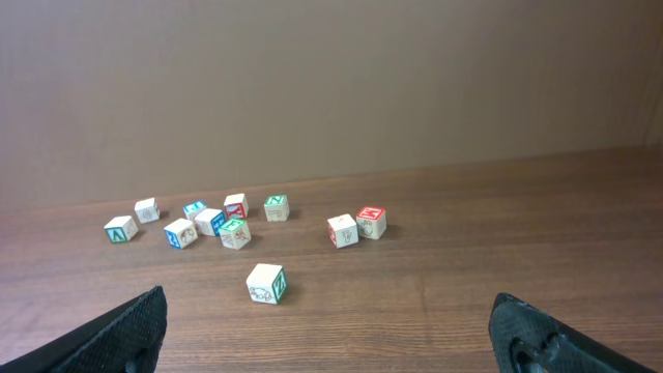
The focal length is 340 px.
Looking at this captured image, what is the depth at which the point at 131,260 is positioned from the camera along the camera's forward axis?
472mm

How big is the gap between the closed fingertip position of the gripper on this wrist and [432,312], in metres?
0.260

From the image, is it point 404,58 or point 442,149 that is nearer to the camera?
point 404,58

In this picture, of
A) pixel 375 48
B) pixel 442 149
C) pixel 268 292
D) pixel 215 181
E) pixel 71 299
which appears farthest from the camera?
pixel 215 181

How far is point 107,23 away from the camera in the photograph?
0.533 m

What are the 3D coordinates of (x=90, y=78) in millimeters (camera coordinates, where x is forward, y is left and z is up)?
(573, 410, 185)

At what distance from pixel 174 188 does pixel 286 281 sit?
1.313 ft

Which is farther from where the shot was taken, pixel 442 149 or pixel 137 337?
pixel 442 149

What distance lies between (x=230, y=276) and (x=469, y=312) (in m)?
0.270

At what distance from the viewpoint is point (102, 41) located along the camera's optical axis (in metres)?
0.547

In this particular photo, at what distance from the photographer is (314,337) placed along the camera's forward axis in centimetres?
31.2

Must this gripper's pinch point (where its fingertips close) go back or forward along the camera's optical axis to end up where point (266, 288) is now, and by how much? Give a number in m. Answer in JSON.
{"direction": "forward", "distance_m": 0.252}

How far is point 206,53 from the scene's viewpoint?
0.549 meters

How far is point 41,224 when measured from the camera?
62.2 centimetres

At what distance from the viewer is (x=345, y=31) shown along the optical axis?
0.527 metres

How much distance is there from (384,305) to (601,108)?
1.738 ft

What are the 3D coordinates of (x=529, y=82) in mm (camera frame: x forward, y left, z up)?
(551, -333, 170)

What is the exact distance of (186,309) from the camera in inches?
14.47

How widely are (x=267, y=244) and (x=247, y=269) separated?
0.182 ft

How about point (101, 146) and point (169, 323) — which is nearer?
point (169, 323)

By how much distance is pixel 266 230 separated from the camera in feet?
1.623

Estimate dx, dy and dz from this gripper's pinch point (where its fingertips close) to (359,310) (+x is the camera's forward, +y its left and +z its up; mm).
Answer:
(238, -32, -89)

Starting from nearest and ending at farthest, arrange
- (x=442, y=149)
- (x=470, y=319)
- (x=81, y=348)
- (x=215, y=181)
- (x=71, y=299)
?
(x=81, y=348) < (x=470, y=319) < (x=71, y=299) < (x=442, y=149) < (x=215, y=181)

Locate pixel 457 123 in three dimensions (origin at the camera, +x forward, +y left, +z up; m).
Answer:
(0.586, -0.226, 0.108)

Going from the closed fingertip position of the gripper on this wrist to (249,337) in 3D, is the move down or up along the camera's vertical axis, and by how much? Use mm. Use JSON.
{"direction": "down", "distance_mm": 111}

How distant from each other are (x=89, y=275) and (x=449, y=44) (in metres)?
0.626

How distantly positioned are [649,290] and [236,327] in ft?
1.284
